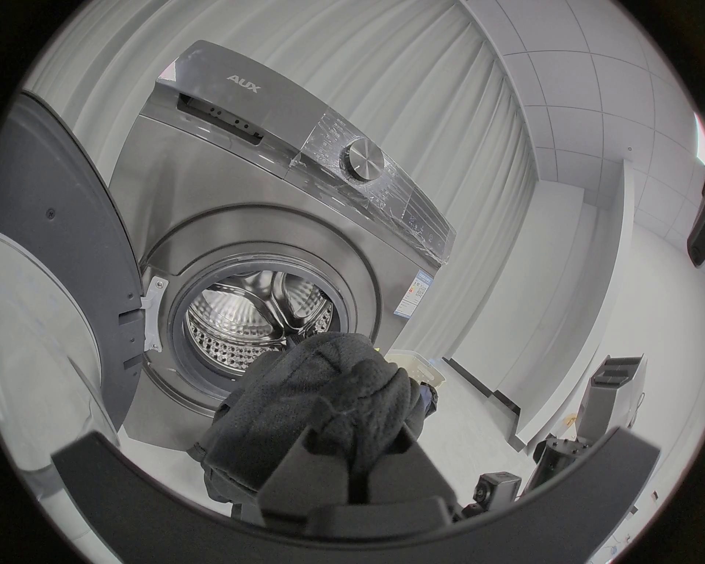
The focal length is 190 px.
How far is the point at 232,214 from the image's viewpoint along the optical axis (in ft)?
0.691

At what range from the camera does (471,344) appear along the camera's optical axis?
2.058 metres

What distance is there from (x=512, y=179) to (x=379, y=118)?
5.466 ft

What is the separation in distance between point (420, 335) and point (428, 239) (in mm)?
1443

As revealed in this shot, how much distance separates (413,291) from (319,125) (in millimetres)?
357

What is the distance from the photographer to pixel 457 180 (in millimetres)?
1070

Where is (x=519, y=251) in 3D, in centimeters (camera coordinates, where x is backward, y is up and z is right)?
(-187.4, 37.2, 208.0)

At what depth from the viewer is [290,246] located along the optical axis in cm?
26.9

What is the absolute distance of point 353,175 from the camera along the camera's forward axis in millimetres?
243

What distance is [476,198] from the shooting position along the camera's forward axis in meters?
1.229

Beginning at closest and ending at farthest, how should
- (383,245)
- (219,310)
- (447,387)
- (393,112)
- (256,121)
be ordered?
(256,121), (383,245), (219,310), (393,112), (447,387)

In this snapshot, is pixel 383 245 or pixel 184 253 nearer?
pixel 184 253

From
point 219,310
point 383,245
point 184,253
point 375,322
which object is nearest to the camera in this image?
point 184,253

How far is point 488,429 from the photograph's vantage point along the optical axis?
1117mm

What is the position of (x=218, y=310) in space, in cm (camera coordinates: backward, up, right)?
(-51.2, -9.1, -41.1)

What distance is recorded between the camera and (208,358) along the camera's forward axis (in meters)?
0.332

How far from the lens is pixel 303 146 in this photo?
200 millimetres

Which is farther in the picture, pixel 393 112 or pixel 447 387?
pixel 447 387

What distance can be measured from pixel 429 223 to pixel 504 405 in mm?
2762

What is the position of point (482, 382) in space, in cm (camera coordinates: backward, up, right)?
(-184.4, -122.3, 158.0)

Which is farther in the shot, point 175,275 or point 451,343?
point 451,343

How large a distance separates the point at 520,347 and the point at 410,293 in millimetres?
2311

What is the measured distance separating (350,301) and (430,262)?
0.199 metres
